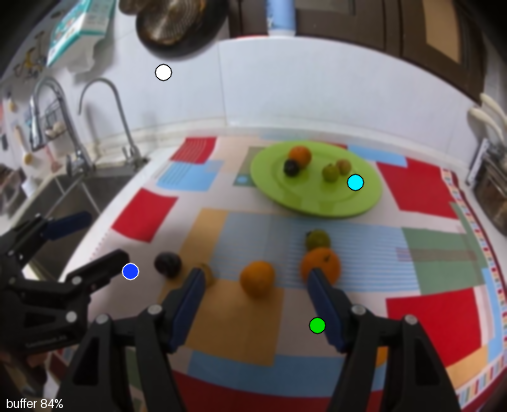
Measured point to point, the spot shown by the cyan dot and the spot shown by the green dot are 23.5cm apart.
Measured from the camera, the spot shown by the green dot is 15.5cm away.
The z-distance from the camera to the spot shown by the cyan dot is 29.3cm.
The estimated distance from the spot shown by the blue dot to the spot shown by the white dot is 43.3cm.
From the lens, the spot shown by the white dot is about 32.6cm away.
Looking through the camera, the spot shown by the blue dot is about 20.1cm away.
